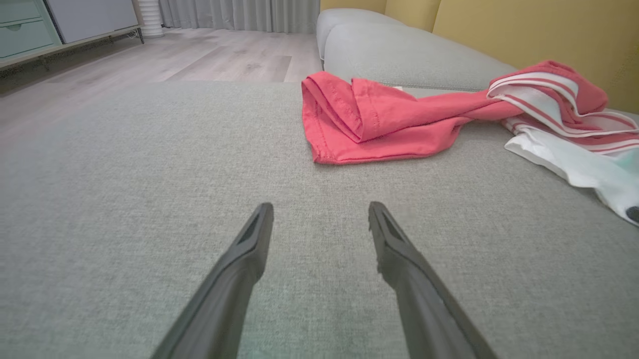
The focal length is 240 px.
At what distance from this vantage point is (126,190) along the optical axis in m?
0.18

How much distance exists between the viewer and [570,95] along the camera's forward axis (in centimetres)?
22.4

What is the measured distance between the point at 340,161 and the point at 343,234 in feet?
0.22

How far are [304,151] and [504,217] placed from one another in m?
0.16

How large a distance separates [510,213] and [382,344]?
0.14 meters

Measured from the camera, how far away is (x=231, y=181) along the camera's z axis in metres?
0.19

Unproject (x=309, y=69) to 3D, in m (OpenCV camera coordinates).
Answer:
(-0.076, -0.905, 1.816)

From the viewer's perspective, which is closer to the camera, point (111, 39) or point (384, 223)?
point (384, 223)

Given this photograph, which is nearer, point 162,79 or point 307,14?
point 162,79

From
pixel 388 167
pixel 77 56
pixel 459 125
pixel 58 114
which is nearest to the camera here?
pixel 388 167

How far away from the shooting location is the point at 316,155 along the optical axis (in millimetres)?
202

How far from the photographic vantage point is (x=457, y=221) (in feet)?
0.55

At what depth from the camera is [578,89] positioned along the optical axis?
231 millimetres

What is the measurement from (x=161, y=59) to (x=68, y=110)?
38.58 inches

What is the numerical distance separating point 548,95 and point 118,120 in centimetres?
44.6

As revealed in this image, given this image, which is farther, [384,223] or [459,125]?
[459,125]

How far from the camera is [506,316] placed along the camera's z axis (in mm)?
126

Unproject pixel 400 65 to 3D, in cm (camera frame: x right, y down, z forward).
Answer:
(20.4, -31.7, 61.2)

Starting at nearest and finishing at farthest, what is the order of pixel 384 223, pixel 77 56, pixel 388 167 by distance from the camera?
pixel 384 223 < pixel 388 167 < pixel 77 56

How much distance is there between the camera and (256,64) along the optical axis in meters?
1.83

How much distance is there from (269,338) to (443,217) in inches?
5.20

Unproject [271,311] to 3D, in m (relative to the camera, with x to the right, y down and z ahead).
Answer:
(-0.024, 0.061, 0.122)

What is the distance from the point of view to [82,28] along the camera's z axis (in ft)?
5.15
